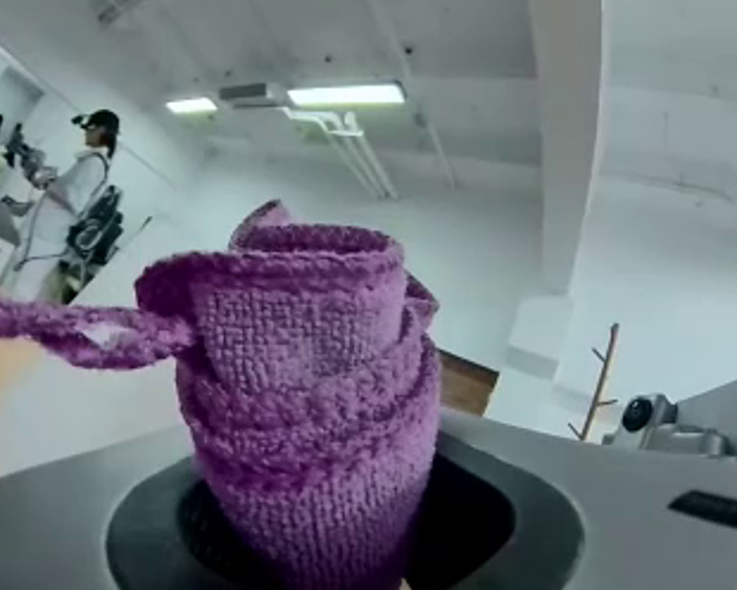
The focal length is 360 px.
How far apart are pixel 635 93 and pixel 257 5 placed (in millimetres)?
3458

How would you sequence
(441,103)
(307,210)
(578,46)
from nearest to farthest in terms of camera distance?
(578,46) → (441,103) → (307,210)

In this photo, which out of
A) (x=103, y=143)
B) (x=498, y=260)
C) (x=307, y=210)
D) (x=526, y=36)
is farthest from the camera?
(x=307, y=210)

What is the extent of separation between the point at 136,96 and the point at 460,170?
205.70 inches

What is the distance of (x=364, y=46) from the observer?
2.766m

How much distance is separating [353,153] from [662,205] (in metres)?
3.023

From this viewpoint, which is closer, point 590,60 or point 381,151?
point 590,60

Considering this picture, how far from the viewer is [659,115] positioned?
208.8 centimetres

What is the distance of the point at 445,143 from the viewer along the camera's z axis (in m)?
3.367

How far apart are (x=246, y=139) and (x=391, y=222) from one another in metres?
3.054

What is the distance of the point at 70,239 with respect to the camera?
1506 mm

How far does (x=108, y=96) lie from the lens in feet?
13.797

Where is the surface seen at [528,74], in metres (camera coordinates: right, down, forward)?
(1.273, -1.619, 2.308)

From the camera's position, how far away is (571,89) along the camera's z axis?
1.040m

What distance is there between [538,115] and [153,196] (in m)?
5.998

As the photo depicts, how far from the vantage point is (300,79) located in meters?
3.585

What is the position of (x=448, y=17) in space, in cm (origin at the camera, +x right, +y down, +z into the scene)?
(65.5, -204.6, 218.0)

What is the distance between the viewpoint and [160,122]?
5.062m

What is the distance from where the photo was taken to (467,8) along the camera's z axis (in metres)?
2.042

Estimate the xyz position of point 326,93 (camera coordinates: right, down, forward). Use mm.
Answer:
(-340, -1715, 2738)

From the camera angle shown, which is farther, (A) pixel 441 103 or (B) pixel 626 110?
(A) pixel 441 103

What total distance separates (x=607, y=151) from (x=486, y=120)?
1.099m
